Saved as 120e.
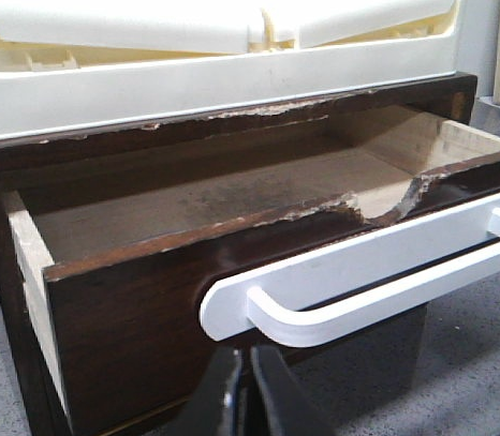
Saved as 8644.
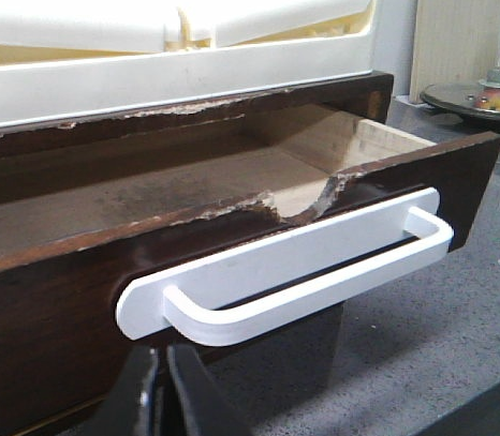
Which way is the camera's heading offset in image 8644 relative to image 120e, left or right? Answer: right
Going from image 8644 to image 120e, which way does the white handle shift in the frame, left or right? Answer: right
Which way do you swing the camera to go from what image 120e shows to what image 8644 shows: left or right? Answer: right
